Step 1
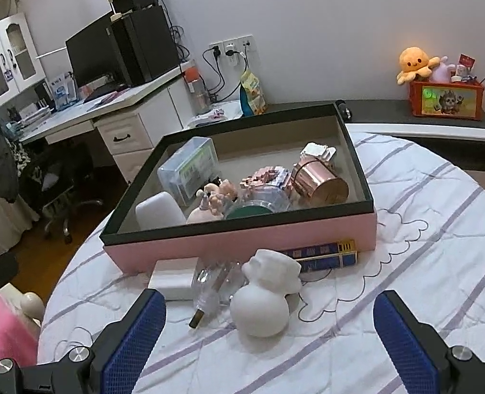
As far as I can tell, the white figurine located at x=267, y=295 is 8in from the camera.
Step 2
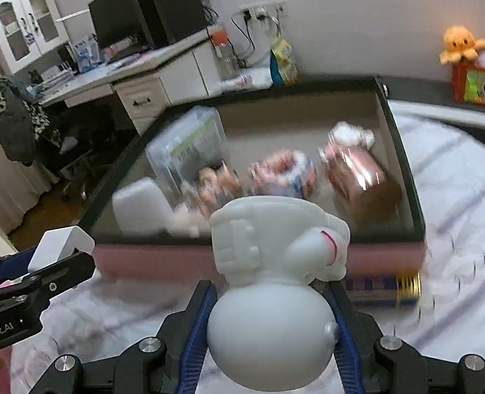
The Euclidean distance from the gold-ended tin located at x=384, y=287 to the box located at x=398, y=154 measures 4in.
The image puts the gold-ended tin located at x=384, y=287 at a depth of 6in.
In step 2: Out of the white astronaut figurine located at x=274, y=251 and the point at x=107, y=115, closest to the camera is the white astronaut figurine located at x=274, y=251.
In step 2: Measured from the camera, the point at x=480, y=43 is 28in away.
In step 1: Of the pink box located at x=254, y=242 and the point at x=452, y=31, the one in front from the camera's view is the pink box located at x=254, y=242.
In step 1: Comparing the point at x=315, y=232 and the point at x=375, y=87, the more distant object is the point at x=375, y=87.
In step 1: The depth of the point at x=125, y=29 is 45in.
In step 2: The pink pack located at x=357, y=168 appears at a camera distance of 8in.
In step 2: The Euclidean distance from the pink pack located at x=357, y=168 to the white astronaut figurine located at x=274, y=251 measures 5in.
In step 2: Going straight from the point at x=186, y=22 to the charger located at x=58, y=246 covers 53in.
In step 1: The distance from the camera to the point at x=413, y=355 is 3in.
